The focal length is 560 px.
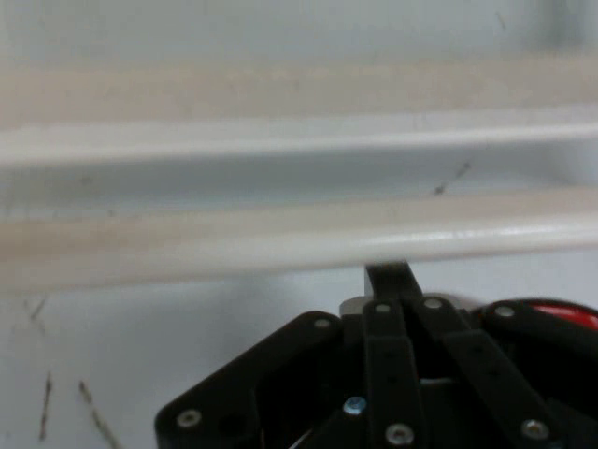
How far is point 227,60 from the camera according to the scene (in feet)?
0.97

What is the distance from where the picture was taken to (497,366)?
0.362ft

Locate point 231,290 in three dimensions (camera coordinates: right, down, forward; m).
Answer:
(-0.033, 0.033, 0.276)

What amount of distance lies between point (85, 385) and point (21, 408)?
0.03m

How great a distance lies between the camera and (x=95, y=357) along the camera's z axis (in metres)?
0.26

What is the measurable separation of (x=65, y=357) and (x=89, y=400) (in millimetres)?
22

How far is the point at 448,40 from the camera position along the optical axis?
0.31 m

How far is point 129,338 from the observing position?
0.27 m

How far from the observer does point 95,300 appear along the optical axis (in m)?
0.27

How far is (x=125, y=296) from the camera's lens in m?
0.27

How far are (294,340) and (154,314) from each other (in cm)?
15.4

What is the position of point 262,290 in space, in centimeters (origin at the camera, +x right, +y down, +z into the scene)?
(-1.8, 3.3, 27.8)

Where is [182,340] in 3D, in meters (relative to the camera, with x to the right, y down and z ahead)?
(-0.055, 0.055, 0.268)

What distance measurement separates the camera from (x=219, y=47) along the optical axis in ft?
0.96

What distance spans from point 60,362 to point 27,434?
0.03 meters

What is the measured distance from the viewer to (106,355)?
0.864ft

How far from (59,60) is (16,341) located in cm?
13.8
